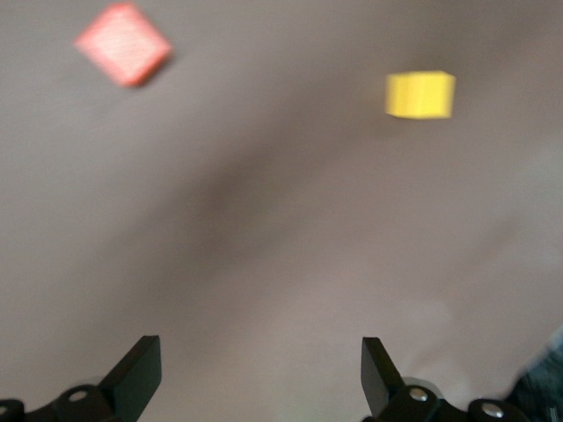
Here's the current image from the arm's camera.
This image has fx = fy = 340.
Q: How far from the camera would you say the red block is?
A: 0.298 m
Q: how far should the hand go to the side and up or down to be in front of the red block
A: Left by 0.135 m, up by 0.203 m
